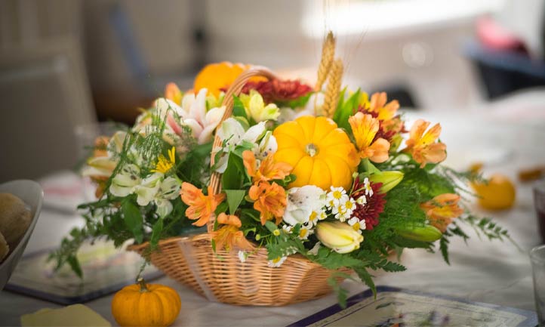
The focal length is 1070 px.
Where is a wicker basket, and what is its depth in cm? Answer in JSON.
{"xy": [228, 264], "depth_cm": 107.3}
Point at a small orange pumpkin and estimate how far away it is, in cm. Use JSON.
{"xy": [316, 152], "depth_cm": 104.9}
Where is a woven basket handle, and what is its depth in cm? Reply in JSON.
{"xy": [228, 114], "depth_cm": 107.6}
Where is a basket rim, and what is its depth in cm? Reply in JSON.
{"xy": [207, 235], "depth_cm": 103.6}
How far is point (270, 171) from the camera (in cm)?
101.8
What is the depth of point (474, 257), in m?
1.283
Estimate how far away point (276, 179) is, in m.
1.029
